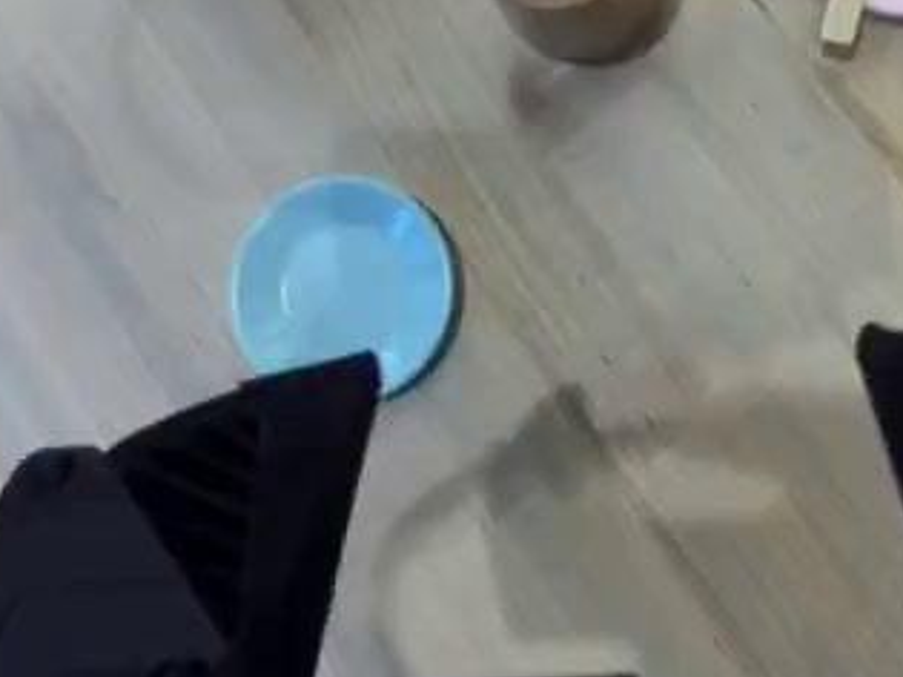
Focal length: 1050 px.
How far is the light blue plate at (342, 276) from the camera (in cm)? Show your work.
Real size ~ 8.2 cm
Opposite edges: (234, 260), (459, 301)
Size in the image = sqrt((459 - 234)**2 + (301 - 260)**2) = 229 px
Depth = focal length * real size / size in the image = 1050 * 8.2 / 229 = 37.6 cm
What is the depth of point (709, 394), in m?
0.35
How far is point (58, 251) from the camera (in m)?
0.38
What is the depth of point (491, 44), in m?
0.37
